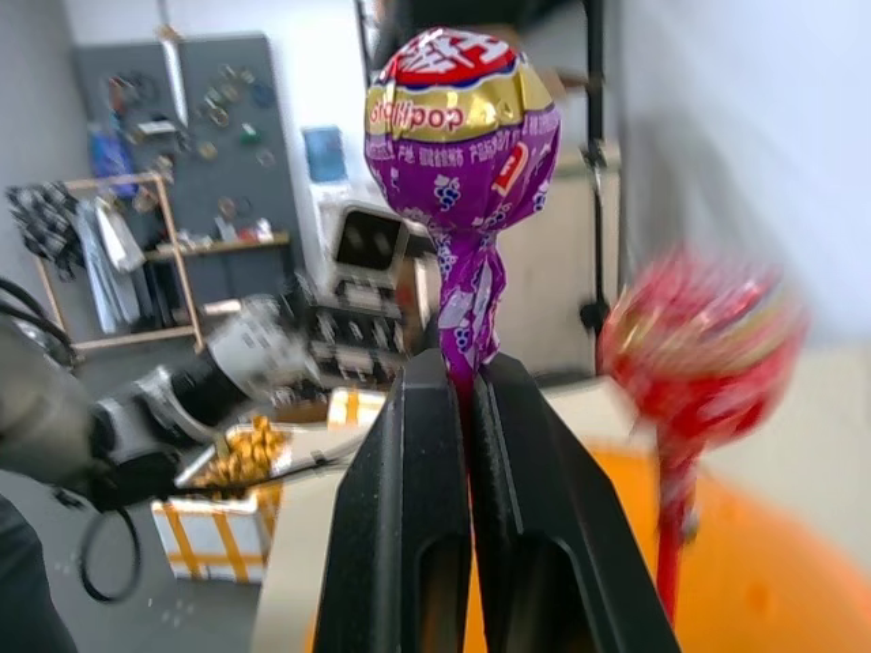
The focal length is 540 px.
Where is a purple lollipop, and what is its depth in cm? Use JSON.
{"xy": [462, 123], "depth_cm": 8.3}
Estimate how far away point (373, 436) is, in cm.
7.2
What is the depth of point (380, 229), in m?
0.300
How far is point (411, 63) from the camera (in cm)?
9.1
